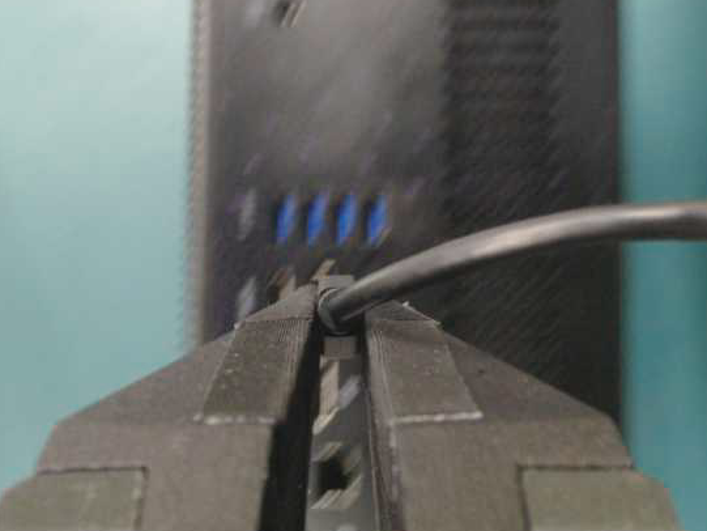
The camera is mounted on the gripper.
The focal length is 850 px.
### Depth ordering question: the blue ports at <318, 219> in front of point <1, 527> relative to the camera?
No.

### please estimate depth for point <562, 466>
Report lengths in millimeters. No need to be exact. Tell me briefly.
Depth: 83 mm.

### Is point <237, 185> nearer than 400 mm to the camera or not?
Yes.

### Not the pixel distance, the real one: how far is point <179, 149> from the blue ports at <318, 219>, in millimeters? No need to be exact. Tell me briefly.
Estimated: 208 mm.

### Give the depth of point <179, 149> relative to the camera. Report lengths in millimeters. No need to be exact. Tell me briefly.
Its depth is about 420 mm.

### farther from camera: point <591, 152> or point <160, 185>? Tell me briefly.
The farther one is point <160, 185>.

